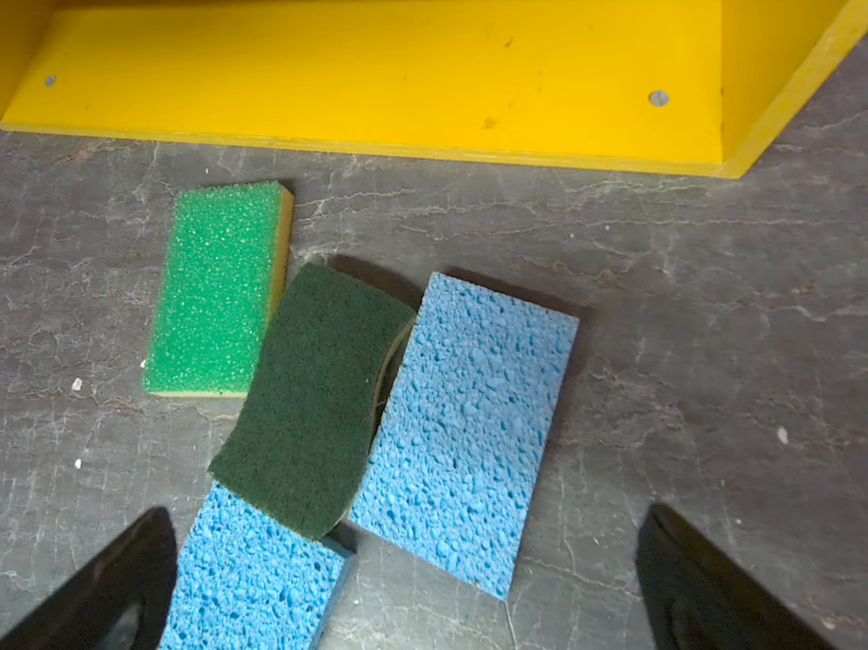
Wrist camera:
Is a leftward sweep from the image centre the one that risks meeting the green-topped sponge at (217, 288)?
Yes.
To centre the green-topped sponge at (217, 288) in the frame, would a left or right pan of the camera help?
Left.
